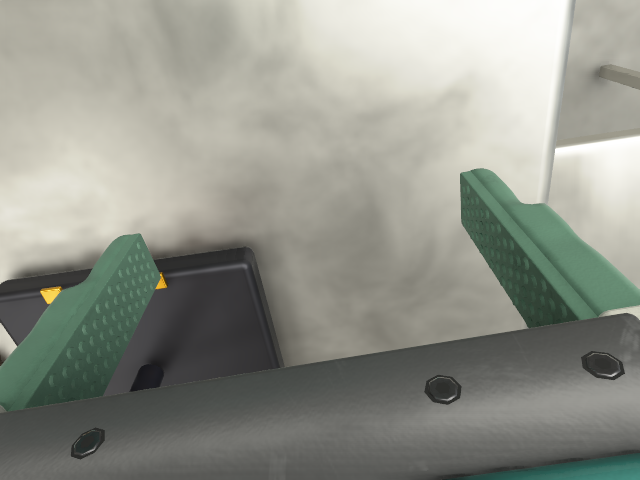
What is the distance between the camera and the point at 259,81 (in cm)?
21.3

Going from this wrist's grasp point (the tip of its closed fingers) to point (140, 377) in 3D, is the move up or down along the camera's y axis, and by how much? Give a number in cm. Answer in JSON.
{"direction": "down", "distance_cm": 8.9}

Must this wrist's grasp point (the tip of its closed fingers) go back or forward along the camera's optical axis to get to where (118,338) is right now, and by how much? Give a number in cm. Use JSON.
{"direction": "back", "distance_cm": 2.7}

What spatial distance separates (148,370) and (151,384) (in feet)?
0.034

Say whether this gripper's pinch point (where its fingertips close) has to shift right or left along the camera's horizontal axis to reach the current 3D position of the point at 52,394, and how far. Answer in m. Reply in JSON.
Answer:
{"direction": "left", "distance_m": 0.054}

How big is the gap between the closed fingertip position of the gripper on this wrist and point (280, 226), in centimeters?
10.5

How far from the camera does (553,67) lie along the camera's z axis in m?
0.214

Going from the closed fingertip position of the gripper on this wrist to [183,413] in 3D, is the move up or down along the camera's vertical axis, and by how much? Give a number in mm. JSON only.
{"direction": "down", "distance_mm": 30}

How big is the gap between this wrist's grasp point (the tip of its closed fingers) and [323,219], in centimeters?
10.2

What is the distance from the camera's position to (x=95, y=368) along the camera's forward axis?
4.46 inches

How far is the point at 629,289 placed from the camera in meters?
0.083

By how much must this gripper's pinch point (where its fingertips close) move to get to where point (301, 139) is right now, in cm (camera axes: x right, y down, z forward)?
(-0.3, -4.9, 7.6)

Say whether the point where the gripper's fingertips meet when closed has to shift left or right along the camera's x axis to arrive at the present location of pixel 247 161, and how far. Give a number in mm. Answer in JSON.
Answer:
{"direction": "left", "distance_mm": 33}

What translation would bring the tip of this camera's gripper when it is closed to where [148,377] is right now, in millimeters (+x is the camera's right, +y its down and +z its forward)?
(-99, 89, 112)

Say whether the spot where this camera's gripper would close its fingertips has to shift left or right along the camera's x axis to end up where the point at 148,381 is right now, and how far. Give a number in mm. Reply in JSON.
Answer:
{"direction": "left", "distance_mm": 98}

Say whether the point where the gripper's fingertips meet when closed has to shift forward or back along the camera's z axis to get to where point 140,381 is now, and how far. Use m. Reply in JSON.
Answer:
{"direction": "forward", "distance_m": 0.109}

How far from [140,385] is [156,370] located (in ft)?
0.048

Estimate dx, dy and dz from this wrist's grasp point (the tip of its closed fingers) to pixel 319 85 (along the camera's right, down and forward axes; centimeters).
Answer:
(0.6, -7.3, 6.3)

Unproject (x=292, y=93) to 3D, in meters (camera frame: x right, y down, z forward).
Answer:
(-0.014, -0.074, 0.217)
